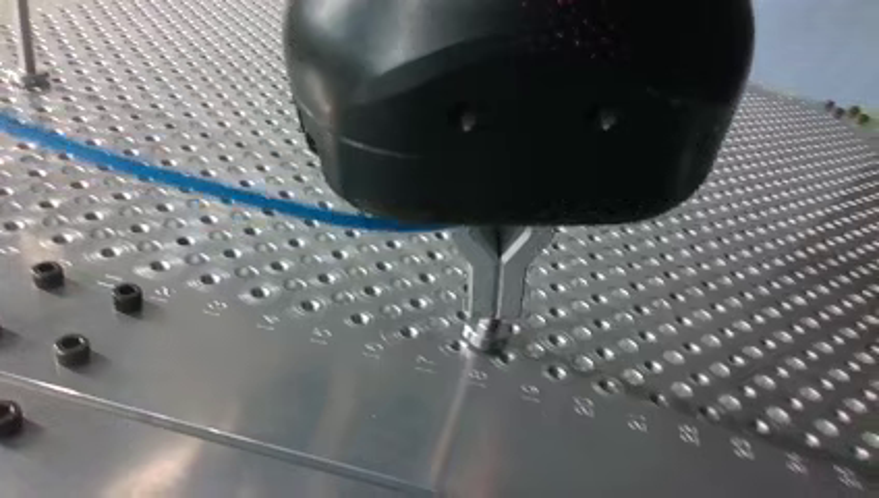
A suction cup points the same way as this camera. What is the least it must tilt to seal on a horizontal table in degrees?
59

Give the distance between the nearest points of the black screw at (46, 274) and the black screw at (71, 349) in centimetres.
3.0

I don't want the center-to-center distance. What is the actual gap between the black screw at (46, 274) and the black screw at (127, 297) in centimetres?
2.1

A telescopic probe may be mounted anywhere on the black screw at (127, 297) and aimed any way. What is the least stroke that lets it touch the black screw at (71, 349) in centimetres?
1.9

